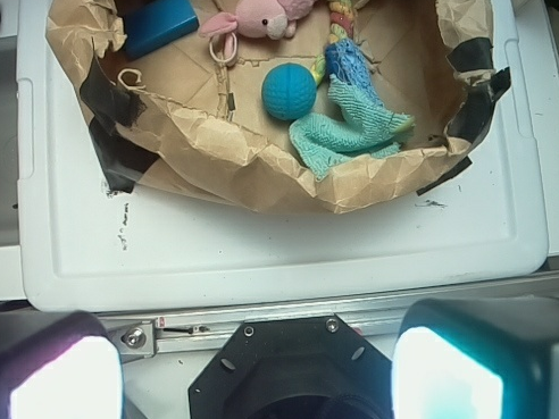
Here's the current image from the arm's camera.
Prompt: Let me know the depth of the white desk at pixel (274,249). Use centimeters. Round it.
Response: approximately 28 cm

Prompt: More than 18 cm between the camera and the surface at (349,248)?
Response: yes

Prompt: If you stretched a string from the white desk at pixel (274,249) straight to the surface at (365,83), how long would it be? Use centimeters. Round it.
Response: approximately 14 cm

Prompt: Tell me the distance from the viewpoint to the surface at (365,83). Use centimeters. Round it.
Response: approximately 27 cm

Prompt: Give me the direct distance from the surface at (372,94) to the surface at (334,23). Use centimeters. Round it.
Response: approximately 7 cm

